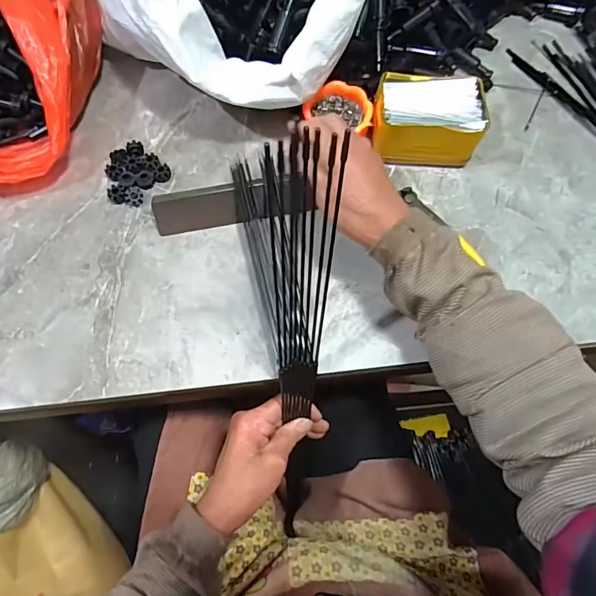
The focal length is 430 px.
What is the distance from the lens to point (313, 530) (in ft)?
1.81

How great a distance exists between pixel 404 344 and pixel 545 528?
16.6 cm

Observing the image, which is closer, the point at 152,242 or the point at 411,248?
the point at 411,248

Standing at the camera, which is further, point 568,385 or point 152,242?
point 152,242

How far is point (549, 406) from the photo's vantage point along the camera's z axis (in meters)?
0.32

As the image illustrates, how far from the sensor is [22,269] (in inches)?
16.21

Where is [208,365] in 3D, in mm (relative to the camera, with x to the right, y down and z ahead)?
(-84, 61, 394)

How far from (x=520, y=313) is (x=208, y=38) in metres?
0.39

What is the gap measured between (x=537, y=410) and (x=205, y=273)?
29.9cm

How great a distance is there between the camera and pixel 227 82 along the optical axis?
0.41m

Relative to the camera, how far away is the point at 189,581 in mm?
353

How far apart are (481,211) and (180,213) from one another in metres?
0.32

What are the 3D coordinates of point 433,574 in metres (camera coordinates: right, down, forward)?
(0.139, 0.288, 0.481)

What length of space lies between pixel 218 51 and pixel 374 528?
21.86 inches

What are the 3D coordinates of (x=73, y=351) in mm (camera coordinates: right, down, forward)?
(-210, 48, 389)

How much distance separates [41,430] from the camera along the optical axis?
3.247ft

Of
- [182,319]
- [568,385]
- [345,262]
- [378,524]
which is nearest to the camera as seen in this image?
[568,385]

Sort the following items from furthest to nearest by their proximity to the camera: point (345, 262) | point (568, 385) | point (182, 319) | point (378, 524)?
point (378, 524)
point (345, 262)
point (182, 319)
point (568, 385)

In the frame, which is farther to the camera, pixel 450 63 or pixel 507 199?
pixel 450 63

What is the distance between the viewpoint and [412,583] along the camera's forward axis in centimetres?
44.9

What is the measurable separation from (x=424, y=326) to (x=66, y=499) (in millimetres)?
689

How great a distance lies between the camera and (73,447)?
41.54 inches

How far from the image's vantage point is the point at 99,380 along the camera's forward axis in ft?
1.25
